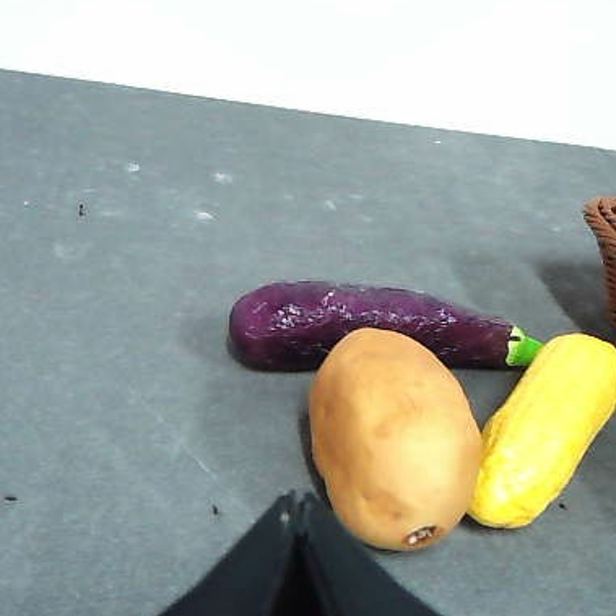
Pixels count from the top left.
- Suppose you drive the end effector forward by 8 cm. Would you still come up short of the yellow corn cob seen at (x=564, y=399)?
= yes
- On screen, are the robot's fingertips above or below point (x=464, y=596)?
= above
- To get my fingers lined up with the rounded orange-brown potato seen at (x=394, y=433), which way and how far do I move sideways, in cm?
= 3.3 right
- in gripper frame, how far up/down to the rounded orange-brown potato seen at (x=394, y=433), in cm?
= 3.5 down
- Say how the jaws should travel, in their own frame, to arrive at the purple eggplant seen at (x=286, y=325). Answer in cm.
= 0.4 left, 2.7 down, 20.4 forward
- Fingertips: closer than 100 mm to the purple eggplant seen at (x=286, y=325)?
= no
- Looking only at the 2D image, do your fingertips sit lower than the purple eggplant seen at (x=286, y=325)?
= yes
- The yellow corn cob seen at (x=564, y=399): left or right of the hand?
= right
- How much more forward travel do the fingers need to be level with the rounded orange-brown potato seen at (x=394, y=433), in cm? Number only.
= 10.9
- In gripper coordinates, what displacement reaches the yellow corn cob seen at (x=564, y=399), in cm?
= 11.1 right, 4.7 down, 16.8 forward
